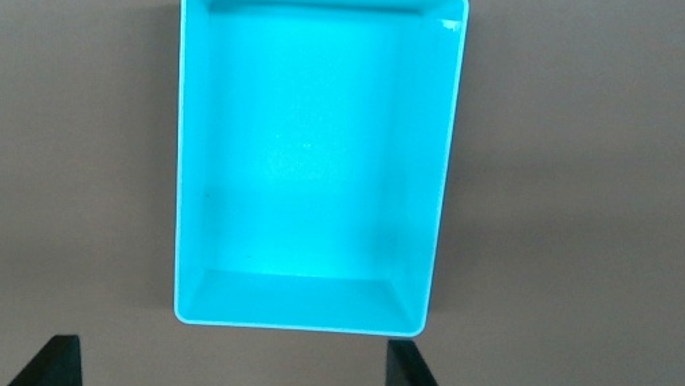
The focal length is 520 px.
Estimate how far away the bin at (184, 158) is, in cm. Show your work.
Actual size ≈ 23.5 cm
Edges: (178, 147), (449, 163)
Apparent size = sqrt((449 - 178)^2 + (163 - 147)^2) = 271 px
Depth = focal length * actual size / apparent size = 520 * 23.5 / 271 = 45.1 cm
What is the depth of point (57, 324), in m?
0.60
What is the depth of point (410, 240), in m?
0.52
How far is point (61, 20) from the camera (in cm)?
52.9
